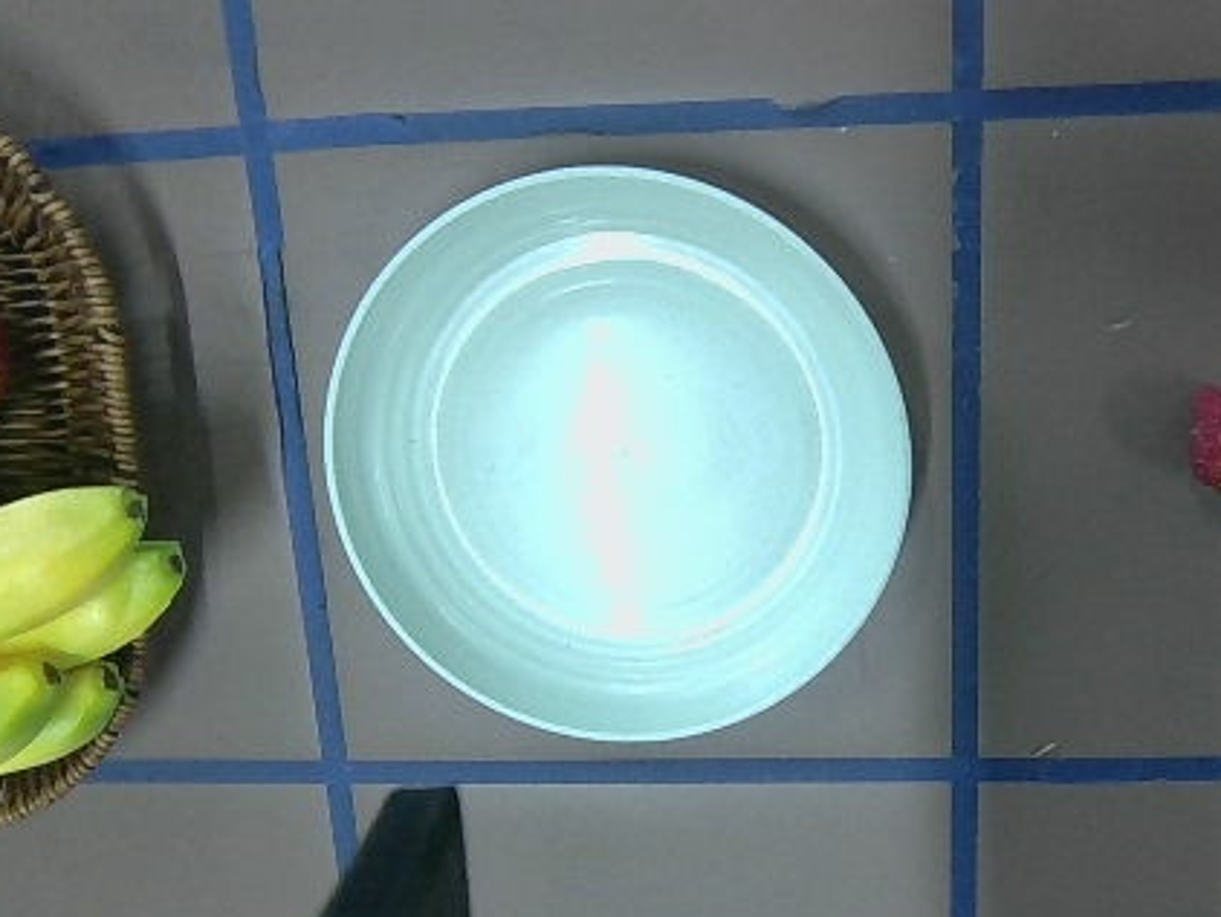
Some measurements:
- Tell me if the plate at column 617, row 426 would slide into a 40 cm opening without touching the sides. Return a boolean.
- true
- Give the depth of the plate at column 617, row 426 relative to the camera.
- approximately 46.6 cm
